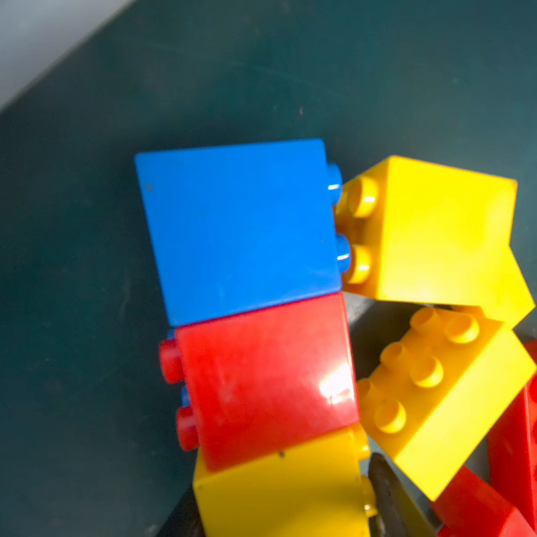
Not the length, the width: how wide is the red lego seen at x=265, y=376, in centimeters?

3.8 cm

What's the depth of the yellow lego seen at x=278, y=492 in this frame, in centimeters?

7.1 cm

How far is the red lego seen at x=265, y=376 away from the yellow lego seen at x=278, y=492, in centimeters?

2.7 cm

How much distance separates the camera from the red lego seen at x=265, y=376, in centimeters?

6.8 cm

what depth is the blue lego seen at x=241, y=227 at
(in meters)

0.064 m

